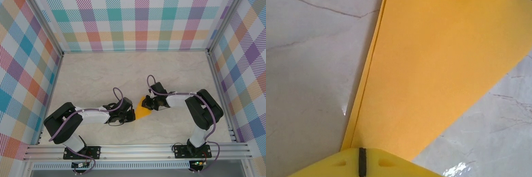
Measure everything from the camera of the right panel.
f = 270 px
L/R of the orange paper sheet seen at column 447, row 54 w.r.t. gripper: Right
